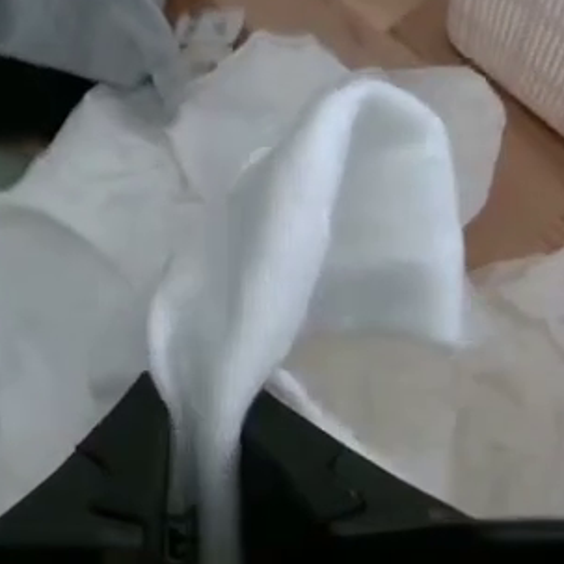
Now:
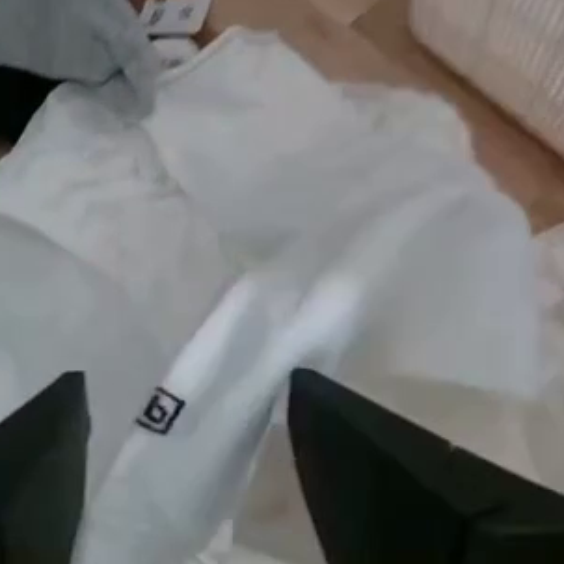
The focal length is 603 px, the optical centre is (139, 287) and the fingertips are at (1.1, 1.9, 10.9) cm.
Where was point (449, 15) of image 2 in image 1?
[486, 22]
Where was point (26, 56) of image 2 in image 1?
[65, 58]
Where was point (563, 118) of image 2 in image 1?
out of view
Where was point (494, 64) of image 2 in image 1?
[531, 71]
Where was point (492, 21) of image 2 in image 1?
[529, 28]
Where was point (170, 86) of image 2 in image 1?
[197, 90]
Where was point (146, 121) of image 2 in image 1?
[170, 128]
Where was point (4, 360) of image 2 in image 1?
[36, 351]
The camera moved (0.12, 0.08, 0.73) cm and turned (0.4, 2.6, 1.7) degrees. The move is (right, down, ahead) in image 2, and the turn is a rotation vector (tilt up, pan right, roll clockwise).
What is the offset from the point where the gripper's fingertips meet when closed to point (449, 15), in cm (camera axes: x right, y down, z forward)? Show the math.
In image 1: (486, 22)
Lens distortion: small
With the camera's turn undone = (486, 22) rotated by (-0.4, -2.6, -1.7) degrees = (442, 24)
Parallax in y = 24 - 15 = 9 px, too small to triangulate
Depth ≈ 24.4 cm
Right of the camera ≈ 12.7 cm
Down from the camera ≈ -11.1 cm
Offset = (right, down, depth) - fingertips = (12.7, -11.1, 24.4) - (1.1, 1.9, 10.9) = (11.6, -13.0, 13.5) cm
Is that point where the fingertips would close? no
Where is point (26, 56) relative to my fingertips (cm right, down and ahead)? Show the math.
In image 1: (65, 58)
Lens distortion: small
With the camera's turn undone = (65, 58) rotated by (-0.4, -2.6, -1.7) degrees = (31, 64)
Parallax in y = 64 - 56 = 8 px, too small to triangulate
Depth ≈ 26.5 cm
Right of the camera = (x - centre x) * depth / focal length = (26 - 139) * 26.5 / 603 = -5.0 cm
Down from the camera = (y - centre y) * depth / focal length = (56 - 287) * 26.5 / 603 = -10.2 cm
Offset = (right, down, depth) - fingertips = (-5.0, -10.2, 26.5) - (1.1, 1.9, 10.9) = (-6.1, -12.1, 15.6) cm
Is that point where the fingertips would close? no
